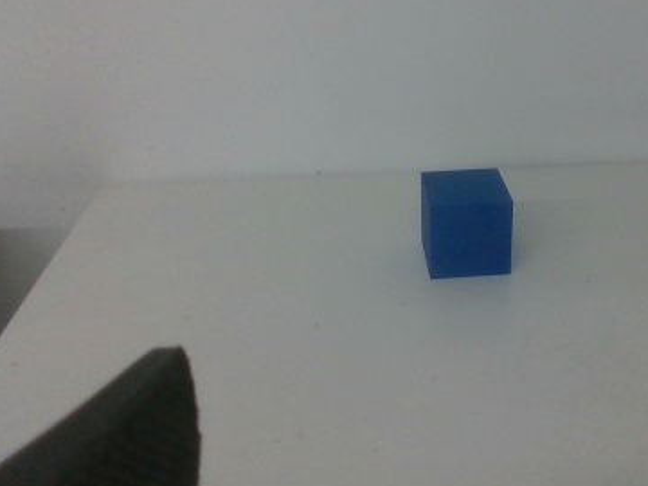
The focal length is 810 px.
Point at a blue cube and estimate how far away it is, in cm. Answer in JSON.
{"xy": [468, 225], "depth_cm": 48.8}
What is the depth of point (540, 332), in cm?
45.3
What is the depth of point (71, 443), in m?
0.088
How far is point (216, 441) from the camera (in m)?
0.381
